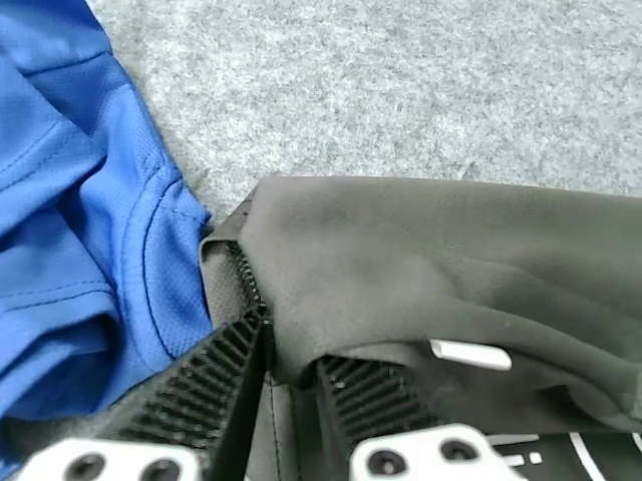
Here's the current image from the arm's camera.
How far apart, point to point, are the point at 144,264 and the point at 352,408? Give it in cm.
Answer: 8.4 cm.
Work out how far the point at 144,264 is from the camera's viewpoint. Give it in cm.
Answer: 14.2 cm.
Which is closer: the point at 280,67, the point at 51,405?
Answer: The point at 51,405.
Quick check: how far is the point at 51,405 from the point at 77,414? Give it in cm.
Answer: 1.3 cm.
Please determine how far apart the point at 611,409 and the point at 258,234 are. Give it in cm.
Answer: 10.9 cm.
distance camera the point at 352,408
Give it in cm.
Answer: 8.9 cm.
